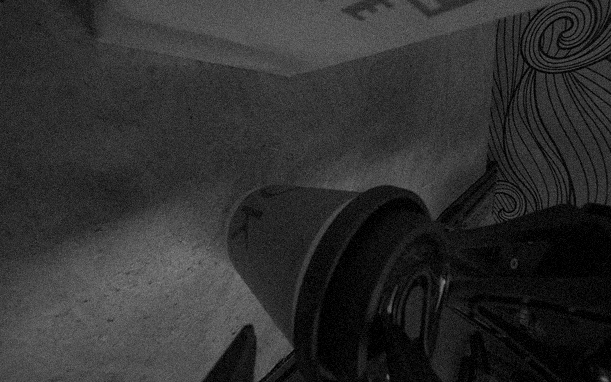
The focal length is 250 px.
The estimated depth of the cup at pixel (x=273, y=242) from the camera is 4 in.
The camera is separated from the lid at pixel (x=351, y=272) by 3 in.
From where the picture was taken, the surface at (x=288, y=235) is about 4 in away.
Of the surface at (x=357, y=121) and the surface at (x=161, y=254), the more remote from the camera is the surface at (x=357, y=121).
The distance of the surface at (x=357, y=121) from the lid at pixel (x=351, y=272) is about 7 in.
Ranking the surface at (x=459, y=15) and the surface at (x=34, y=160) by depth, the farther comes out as the surface at (x=34, y=160).
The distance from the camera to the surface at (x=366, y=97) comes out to 10 in.
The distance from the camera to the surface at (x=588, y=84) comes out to 17 in.
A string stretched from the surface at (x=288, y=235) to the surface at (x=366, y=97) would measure 7 in.
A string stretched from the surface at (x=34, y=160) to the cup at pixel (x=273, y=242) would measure 4 in.
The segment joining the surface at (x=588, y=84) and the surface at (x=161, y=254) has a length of 27 in.
